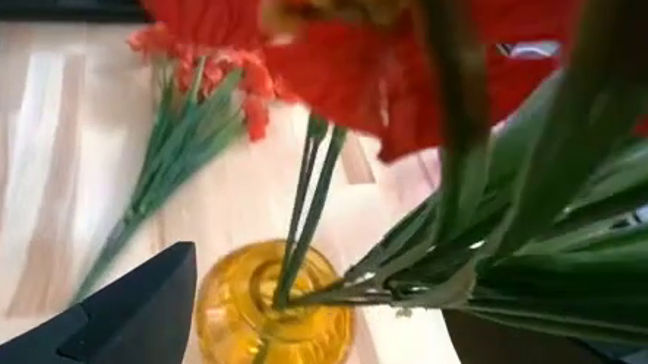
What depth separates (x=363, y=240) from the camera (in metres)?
0.339

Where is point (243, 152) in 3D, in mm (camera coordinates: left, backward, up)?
(63, -364, 23)

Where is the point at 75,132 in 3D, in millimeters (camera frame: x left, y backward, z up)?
(185, -338, 37)

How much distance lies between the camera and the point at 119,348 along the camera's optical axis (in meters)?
0.063

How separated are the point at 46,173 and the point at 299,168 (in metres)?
0.181

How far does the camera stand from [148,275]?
0.272 ft

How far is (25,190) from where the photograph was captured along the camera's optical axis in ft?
0.978

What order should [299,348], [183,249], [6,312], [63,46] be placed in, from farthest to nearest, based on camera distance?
[63,46], [6,312], [299,348], [183,249]

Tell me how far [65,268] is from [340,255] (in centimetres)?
17.6

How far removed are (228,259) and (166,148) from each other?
0.149 m

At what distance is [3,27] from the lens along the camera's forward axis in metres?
0.389

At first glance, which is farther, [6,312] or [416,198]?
[416,198]

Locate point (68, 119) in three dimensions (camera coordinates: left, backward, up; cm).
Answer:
(19.5, -34.4, 4.8)

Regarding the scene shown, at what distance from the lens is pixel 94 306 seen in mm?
70

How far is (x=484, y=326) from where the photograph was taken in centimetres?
8.9

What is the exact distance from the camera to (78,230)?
11.44 inches

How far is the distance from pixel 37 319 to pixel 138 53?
24.7cm

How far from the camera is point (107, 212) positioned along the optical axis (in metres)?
0.303

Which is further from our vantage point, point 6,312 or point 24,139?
point 24,139

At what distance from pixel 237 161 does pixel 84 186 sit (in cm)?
11.0

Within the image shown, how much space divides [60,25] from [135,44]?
0.277 ft

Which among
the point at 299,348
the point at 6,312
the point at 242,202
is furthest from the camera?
the point at 242,202

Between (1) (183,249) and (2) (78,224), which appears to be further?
(2) (78,224)
